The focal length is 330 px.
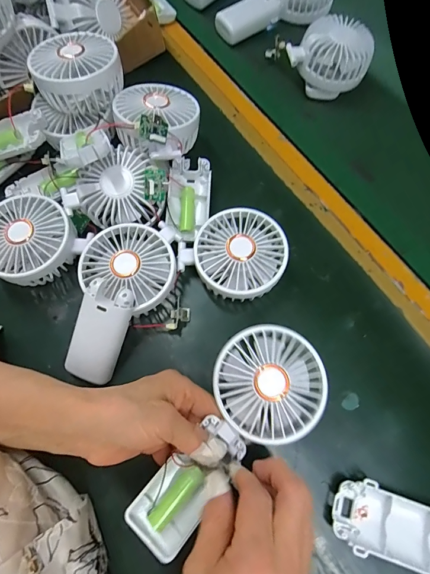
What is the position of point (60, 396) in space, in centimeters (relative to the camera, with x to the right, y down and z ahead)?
(-10.8, 7.7, 23.3)

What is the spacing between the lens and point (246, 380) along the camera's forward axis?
0.833 feet

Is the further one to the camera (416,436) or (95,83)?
(95,83)

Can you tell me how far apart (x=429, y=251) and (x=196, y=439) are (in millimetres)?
349

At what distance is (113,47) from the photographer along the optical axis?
0.33 meters

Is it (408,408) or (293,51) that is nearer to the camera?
(408,408)

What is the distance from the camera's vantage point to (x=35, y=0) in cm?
36.5

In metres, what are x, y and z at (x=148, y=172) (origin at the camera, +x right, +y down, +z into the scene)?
(-0.062, -0.108, 0.314)

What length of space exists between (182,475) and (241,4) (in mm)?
580

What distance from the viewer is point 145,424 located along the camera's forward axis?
0.721ft

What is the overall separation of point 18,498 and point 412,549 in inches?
11.54

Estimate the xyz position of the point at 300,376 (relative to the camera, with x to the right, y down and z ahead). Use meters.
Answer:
(0.067, 0.070, 0.258)

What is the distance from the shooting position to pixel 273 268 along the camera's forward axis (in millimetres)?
310

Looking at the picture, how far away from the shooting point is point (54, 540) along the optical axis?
218 millimetres

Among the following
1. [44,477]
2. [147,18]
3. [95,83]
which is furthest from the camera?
[147,18]

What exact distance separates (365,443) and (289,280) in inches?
6.37

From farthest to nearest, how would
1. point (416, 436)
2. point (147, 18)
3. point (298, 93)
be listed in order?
point (298, 93), point (147, 18), point (416, 436)

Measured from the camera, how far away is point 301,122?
0.45m

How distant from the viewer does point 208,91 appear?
1.398ft

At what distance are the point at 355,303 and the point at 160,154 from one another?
0.24m

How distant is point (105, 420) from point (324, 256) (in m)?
0.26

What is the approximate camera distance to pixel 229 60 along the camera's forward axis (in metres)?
0.48

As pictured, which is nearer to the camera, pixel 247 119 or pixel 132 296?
pixel 132 296
